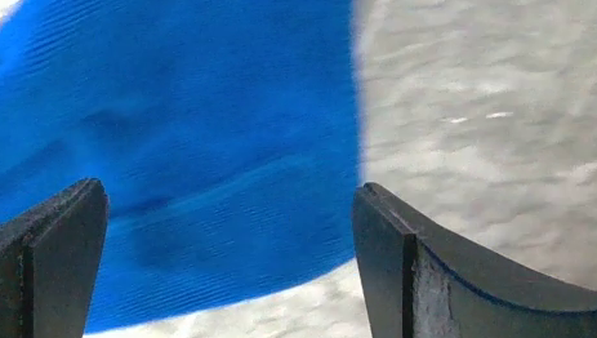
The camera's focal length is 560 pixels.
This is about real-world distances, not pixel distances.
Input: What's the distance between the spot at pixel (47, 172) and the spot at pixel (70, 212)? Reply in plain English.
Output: The estimated distance from the spot at pixel (70, 212) to the spot at pixel (47, 172) is 0.048 metres.
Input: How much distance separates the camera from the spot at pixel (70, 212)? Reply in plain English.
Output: From the look of it, the spot at pixel (70, 212) is 0.117 metres from the camera.
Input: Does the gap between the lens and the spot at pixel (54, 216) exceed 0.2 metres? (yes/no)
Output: No
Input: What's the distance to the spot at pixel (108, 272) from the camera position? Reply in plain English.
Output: The camera is separated from the spot at pixel (108, 272) by 0.177 metres.
